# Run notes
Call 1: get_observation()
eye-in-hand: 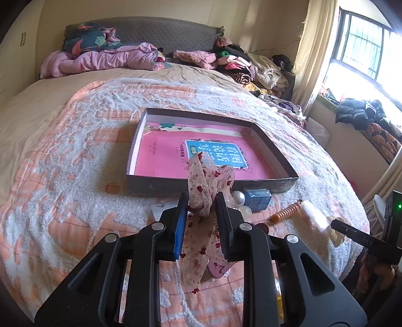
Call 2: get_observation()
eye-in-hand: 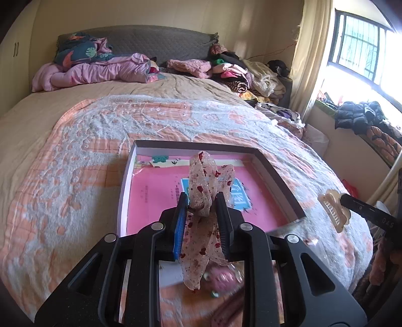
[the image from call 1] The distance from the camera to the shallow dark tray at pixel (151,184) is 190 millimeters.
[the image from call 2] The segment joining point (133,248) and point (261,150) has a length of 448 millimeters.
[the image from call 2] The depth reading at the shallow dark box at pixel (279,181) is 302 millimeters.
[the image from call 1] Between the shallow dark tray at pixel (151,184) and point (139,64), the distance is 1112 millimeters.
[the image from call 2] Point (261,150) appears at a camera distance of 445 millimeters.
